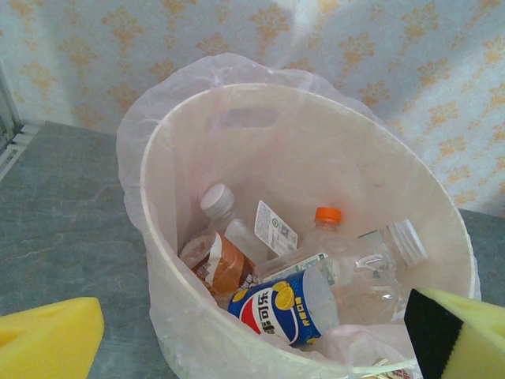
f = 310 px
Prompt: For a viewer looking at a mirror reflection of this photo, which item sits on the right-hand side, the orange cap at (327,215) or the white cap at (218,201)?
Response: the white cap

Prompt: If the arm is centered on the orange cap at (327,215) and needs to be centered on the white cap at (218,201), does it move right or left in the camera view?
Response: left

